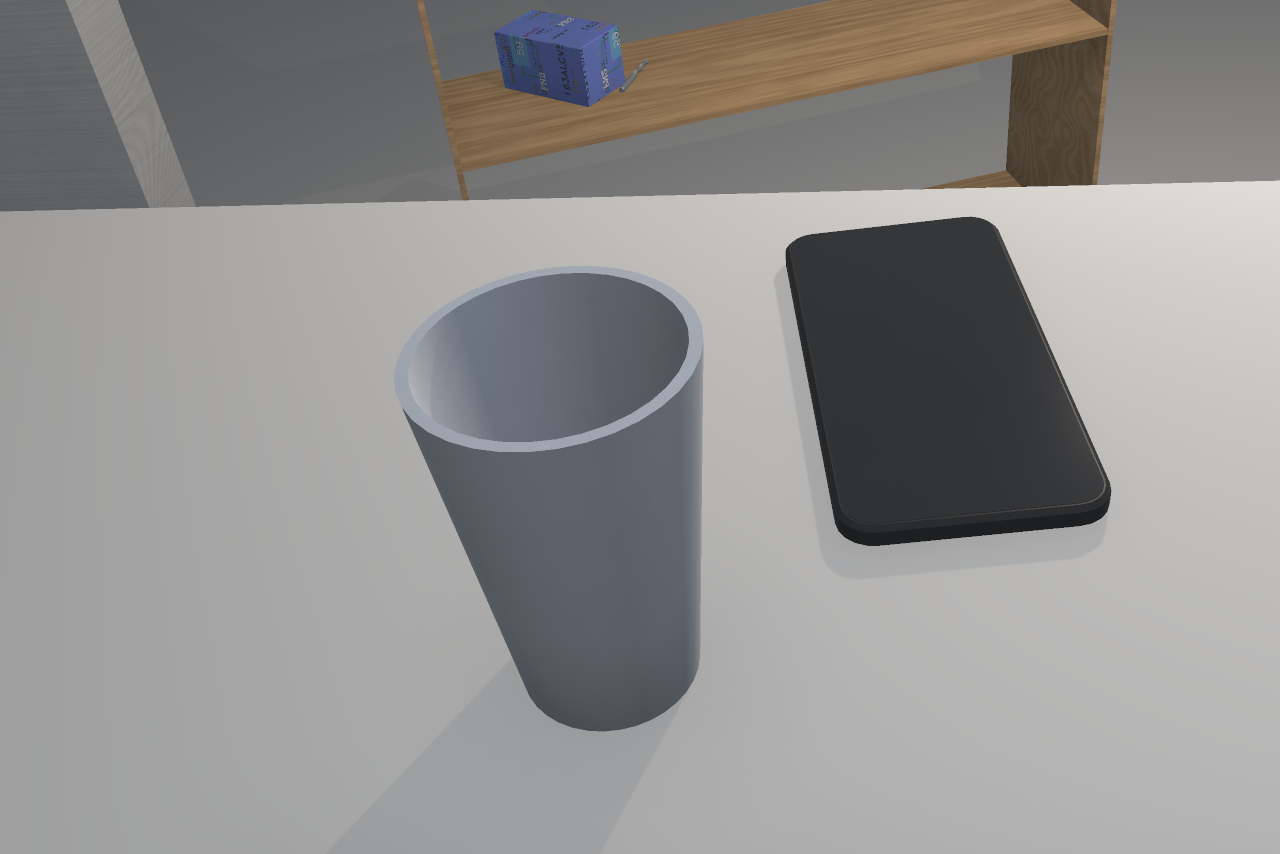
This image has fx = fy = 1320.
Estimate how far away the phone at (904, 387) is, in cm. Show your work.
Actual span ≈ 7.5 cm
Edges: (813, 405), (1055, 359)
Span in the image = √((1055 - 813)² + (405 - 359)²) = 246 px
Distance = focal length · actual span / span in the image = 1320 · 7.5 / 246 = 40.2 cm
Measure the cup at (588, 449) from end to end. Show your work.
Actual span ≈ 10.9 cm
Edges: (512, 276), (691, 683)
Span in the image = √((691 - 512)² + (683 - 276)²) = 445 px
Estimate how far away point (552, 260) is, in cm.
49.7
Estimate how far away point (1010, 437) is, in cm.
37.6
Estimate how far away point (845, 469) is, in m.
0.374
